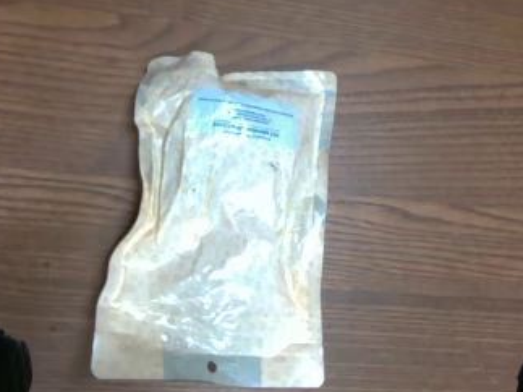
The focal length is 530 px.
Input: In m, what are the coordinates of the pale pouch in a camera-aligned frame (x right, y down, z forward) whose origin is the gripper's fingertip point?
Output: (-0.040, 0.059, 0.250)
